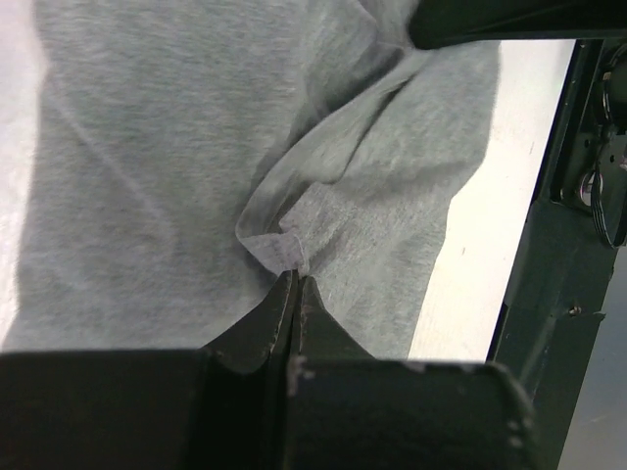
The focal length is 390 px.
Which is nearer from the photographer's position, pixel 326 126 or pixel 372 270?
pixel 326 126

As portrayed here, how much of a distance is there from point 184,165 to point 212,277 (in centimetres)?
5.1

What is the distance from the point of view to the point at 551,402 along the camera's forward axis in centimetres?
34.6

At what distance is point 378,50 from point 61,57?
0.441ft

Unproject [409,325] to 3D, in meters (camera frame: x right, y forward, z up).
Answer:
(0.062, 0.244, -0.055)

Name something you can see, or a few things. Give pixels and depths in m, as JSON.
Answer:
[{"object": "grey cloth", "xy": [147, 166], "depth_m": 0.159}]

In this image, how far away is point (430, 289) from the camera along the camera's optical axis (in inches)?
10.23

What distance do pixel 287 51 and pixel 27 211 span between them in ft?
0.402

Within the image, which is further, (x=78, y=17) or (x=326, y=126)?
(x=326, y=126)

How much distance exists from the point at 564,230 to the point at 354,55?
0.801 ft

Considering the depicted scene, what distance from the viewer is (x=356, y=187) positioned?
19.0cm

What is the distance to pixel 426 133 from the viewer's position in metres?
0.196

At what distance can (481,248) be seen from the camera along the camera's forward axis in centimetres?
27.6

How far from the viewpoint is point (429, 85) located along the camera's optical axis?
18.8 cm

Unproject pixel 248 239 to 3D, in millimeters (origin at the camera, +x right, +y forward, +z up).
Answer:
(-28, 170, 0)

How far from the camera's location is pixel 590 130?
0.977ft

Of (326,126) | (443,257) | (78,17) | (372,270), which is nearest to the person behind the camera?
(78,17)

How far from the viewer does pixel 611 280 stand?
0.359m
